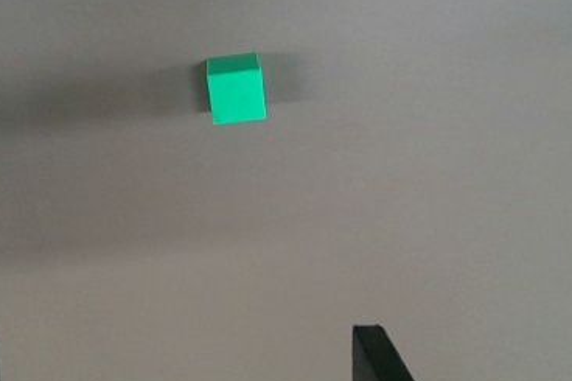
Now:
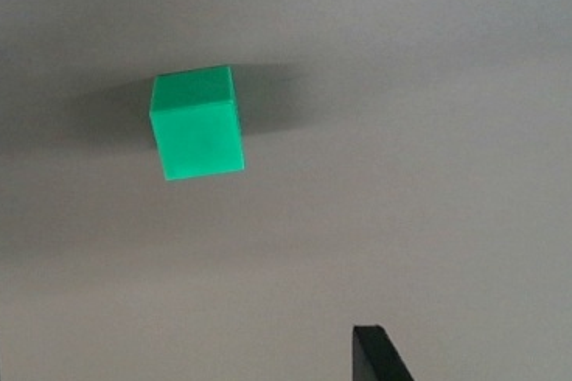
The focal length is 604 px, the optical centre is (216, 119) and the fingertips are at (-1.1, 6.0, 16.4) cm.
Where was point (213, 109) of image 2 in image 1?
[248, 74]
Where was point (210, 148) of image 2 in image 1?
[245, 103]
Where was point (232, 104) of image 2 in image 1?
[260, 73]
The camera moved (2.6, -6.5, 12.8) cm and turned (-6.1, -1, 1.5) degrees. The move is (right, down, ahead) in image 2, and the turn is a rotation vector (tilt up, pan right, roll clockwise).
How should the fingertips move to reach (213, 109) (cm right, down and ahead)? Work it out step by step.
In image 1: (248, 74)
Lens distortion: small
Without the rotation = (248, 74) rotated by (6.1, 1, -1.5) degrees = (257, 8)
Shift in y = 8 − 109 = -101 px
Pixels from centre = 8 − 119 = -111 px
Depth = (focal length × move down − pixels from centre × move ahead) / shift = (604 × (-6.5) − (-111) × 12.8) / (-101) = (-3926 − (-1420.8)) / (-101) = -2505.2 / (-101) = 24.8 cm
Right of the camera = (x − centre x) × depth / focal length = (213 − 216) × 24.8 / 604 = -0.1 cm
Down from the camera = (y − centre y) × depth / focal length = (109 − 119) × 24.8 / 604 = -0.4 cm
From the fingertips = (right, down, depth) − fingertips = (-0.1, -0.4, 24.8) − (-1.1, 6.0, 16.4) = (1.0, -6.4, 8.4) cm
Is that point where the fingertips would close? no
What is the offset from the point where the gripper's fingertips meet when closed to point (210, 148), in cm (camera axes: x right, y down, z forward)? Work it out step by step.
In image 1: (245, 103)
Lens distortion: small
Without the rotation = (245, 103) rotated by (6.1, 1, -1.5) degrees = (255, 37)
Shift in y = 37 − 148 = -111 px
Pixels from centre = 37 − 119 = -82 px
Depth = (focal length × move down − pixels from centre × move ahead) / shift = (604 × (-6.5) − (-82) × 12.8) / (-111) = (-3926 − (-1049.6)) / (-111) = -2876.4 / (-111) = 25.9 cm
Right of the camera = (x − centre x) × depth / focal length = (210 − 216) × 25.9 / 604 = -0.3 cm
Down from the camera = (y − centre y) × depth / focal length = (148 − 119) × 25.9 / 604 = 1.2 cm
From the fingertips = (right, down, depth) − fingertips = (-0.3, 1.2, 25.9) − (-1.1, 6.0, 16.4) = (0.8, -4.8, 9.5) cm
Is that point where the fingertips would close? no
